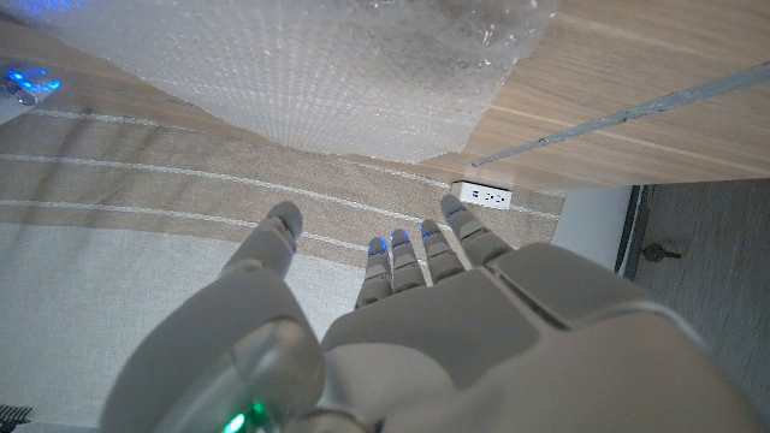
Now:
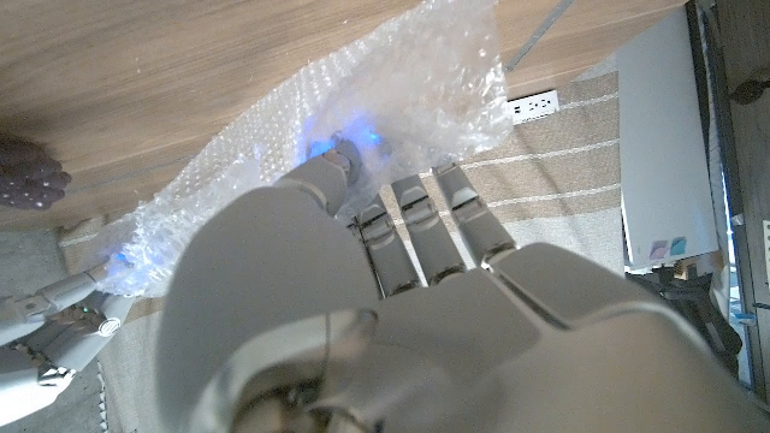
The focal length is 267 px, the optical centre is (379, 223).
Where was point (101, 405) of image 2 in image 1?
out of view
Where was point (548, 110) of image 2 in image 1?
[500, 205]
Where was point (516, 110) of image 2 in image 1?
[474, 193]
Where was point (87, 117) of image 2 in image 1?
out of view
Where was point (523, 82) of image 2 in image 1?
[488, 177]
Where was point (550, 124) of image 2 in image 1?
[498, 216]
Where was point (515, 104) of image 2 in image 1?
[475, 188]
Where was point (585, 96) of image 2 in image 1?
[534, 207]
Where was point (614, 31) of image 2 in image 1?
[561, 179]
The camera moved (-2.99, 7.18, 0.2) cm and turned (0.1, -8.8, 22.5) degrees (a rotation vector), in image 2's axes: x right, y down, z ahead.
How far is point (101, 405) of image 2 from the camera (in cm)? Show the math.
Same point in image 1: out of view, so can't triangulate
Estimated depth ~ 83.2 cm
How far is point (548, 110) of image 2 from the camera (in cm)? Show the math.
Same point in image 1: (500, 205)
Lens distortion: small, but non-square pixels can throw off triangulation
Estimated depth ~ 64.9 cm
